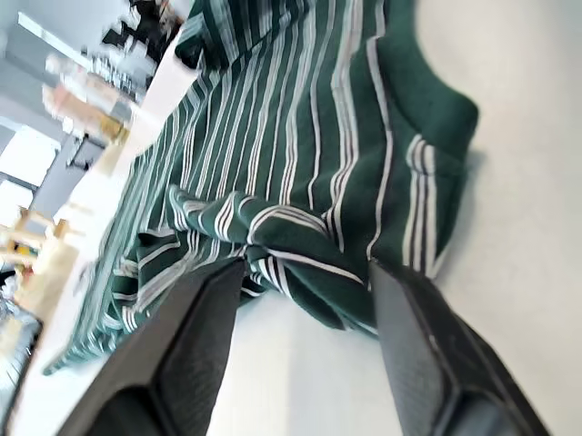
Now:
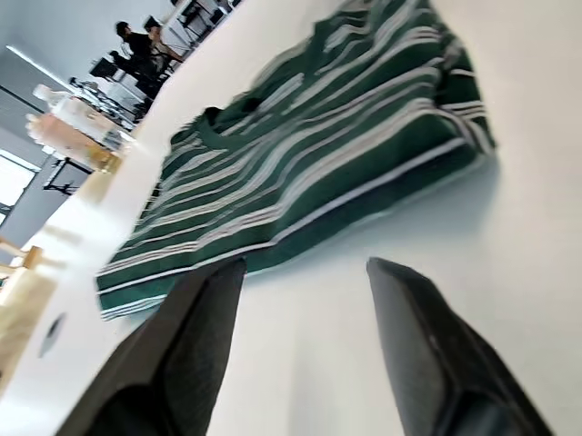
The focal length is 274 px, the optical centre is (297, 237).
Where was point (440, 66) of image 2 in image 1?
moved
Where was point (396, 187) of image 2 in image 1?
moved
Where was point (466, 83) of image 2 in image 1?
moved
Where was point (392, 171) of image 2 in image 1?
moved
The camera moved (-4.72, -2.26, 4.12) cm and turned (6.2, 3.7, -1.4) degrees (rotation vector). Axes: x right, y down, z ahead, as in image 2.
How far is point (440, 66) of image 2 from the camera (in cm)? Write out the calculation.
In image 1: it moved, so can't triangulate
Estimated depth ≈ 14.6 cm
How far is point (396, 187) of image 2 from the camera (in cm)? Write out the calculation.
In image 1: it moved, so can't triangulate
Estimated depth ≈ 12.2 cm
